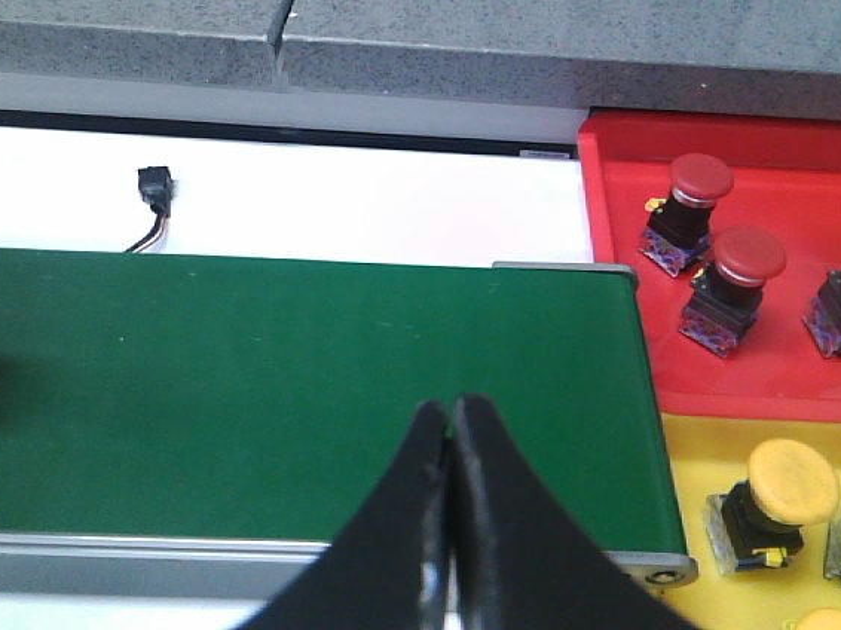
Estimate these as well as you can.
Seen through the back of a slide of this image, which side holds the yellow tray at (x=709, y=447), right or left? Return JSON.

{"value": "left"}

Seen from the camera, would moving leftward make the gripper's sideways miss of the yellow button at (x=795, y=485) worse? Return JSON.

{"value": "yes"}

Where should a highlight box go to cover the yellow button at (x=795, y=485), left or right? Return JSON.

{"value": "right"}

